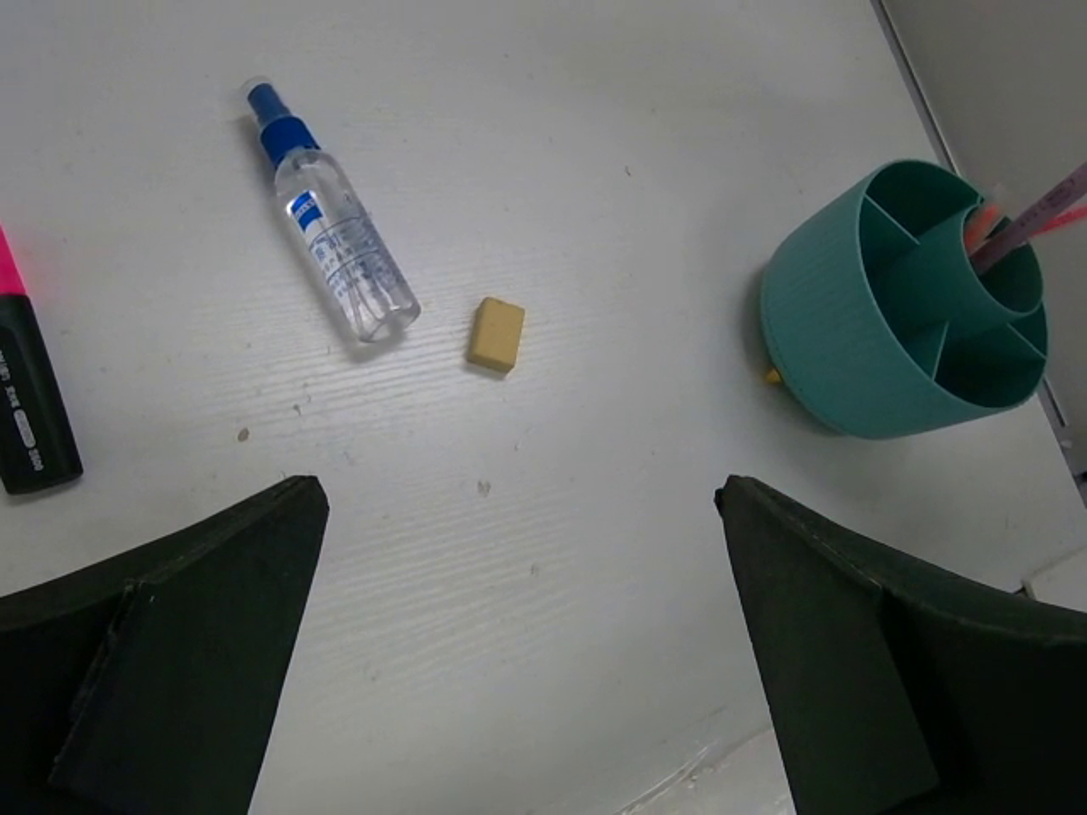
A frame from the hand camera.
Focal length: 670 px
> Am I right that the tan eraser is wider than 5 centimeters? Format: JSON
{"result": false}
> How far off is the pink-capped highlighter from whoever took this picture, in cm? Format: JSON
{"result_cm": 23.9}
> So how long's the tan eraser, in cm? Format: JSON
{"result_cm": 3.4}
> What is the depth value of the tan eraser, in cm? Format: JSON
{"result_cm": 32.9}
